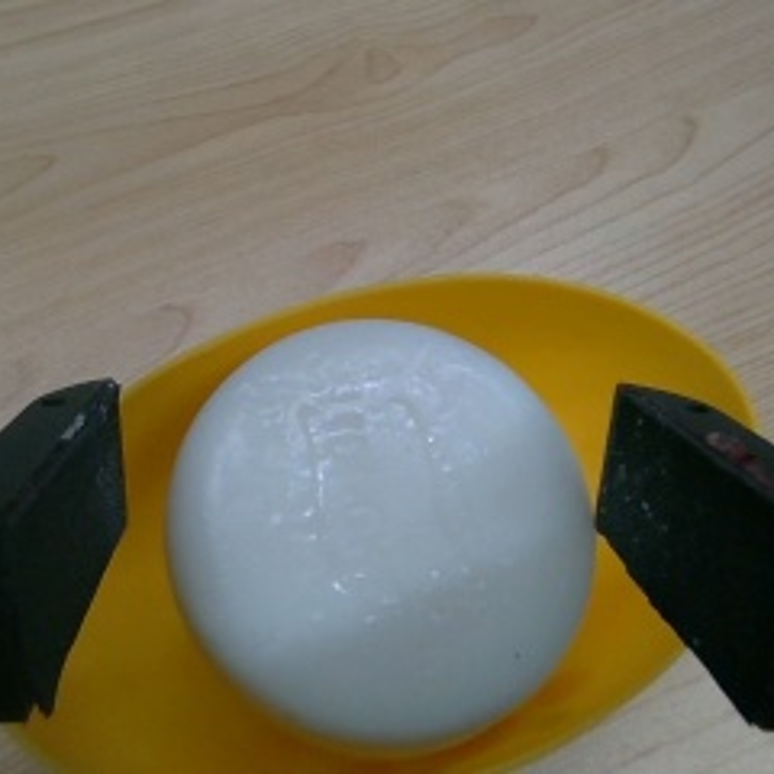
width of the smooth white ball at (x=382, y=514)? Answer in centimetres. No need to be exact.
6
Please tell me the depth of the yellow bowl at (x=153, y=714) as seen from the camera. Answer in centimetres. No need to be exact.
11
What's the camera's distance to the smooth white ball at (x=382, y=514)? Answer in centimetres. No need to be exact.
10
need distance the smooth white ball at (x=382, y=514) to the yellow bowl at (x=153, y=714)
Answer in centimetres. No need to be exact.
5
